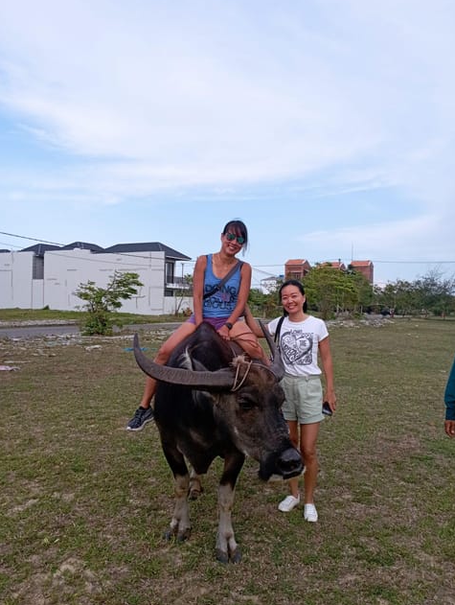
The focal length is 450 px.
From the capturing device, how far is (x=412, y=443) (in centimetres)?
584

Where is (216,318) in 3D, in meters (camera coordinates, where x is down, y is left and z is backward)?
(0.14, 0.09, -3.72)

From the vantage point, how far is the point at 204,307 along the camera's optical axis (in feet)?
12.4

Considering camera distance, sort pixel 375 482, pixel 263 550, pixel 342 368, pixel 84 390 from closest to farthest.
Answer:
pixel 263 550
pixel 375 482
pixel 84 390
pixel 342 368

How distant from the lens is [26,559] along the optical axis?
10.2ft

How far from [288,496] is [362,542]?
0.81m

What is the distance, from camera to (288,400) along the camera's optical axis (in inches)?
151

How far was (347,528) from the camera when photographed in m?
3.62

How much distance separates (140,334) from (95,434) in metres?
14.8

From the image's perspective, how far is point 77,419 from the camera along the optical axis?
645cm

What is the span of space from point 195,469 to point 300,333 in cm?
138

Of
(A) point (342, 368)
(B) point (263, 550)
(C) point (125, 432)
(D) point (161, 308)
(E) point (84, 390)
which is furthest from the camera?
(D) point (161, 308)

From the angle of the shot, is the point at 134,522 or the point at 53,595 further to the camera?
the point at 134,522

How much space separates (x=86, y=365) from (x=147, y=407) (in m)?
7.50

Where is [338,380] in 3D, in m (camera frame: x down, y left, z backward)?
(1.74, -2.50, -10.10)

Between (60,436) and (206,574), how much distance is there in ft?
11.0

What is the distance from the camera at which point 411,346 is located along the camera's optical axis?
1816 cm

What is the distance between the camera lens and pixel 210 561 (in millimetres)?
3139

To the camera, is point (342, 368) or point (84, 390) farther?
point (342, 368)

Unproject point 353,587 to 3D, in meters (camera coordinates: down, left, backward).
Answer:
(1.82, -0.81, -2.88)

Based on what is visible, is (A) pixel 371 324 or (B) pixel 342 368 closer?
(B) pixel 342 368

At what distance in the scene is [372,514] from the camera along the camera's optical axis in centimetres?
388

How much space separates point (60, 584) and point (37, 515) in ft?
3.25
